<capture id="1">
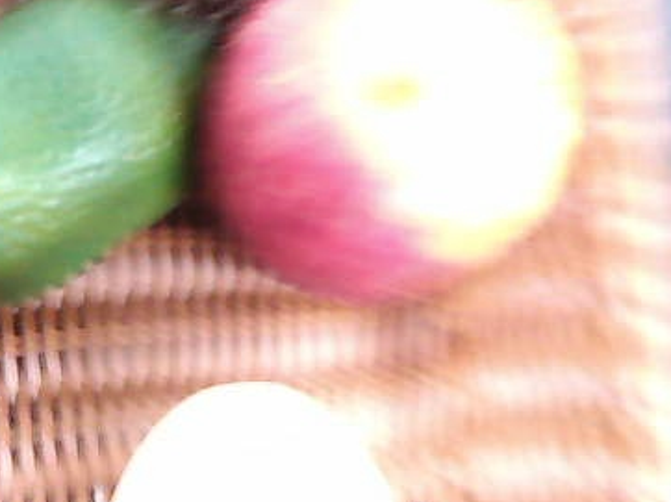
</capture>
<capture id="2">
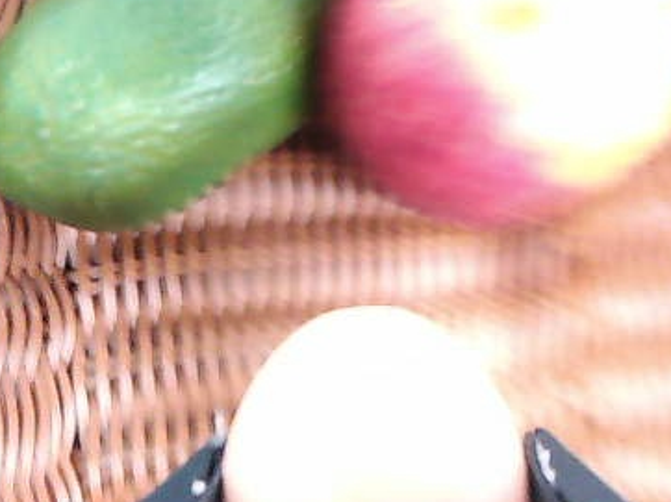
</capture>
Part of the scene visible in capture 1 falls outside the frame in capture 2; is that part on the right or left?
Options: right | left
right
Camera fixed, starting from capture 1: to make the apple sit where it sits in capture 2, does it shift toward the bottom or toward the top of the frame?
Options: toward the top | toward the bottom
toward the top
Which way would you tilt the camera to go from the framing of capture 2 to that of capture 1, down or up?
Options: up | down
up
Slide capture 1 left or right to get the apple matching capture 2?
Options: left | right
right
